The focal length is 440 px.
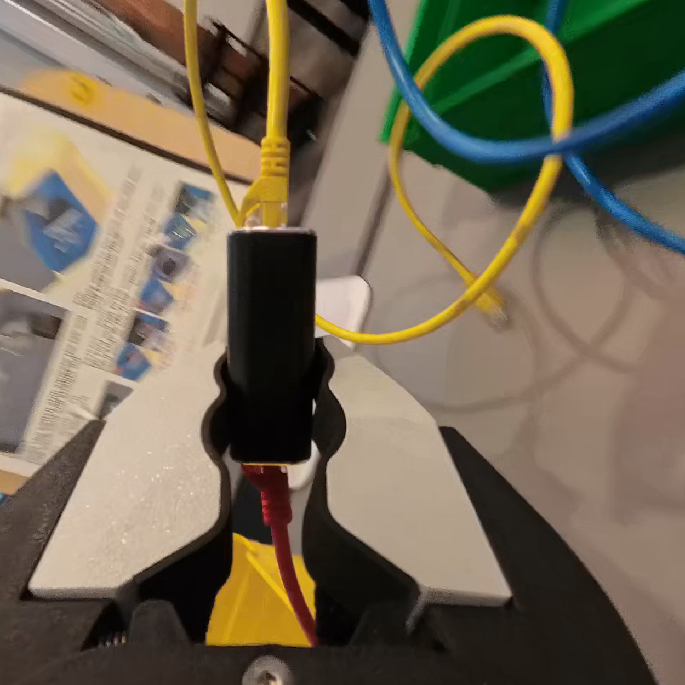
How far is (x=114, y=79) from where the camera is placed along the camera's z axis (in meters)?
3.487

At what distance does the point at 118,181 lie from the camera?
0.346 m

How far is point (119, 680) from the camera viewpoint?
0.043 m

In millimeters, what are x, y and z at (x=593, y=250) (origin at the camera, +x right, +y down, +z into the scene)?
(144, -52, 298)

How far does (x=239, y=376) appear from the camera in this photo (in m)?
0.104

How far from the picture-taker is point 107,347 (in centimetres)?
33.3

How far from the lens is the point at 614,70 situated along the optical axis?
24.8 cm

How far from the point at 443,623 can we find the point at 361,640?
1.2cm

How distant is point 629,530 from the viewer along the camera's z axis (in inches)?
9.02

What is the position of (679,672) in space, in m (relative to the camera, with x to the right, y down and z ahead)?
(0.136, 0.139, 0.198)

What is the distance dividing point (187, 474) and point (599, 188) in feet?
0.758

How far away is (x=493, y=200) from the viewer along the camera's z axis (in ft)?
1.226

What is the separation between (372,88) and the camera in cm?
60.7

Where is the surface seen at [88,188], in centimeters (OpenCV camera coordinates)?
(-20.9, -12.2, 33.8)

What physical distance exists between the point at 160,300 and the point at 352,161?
0.336 m
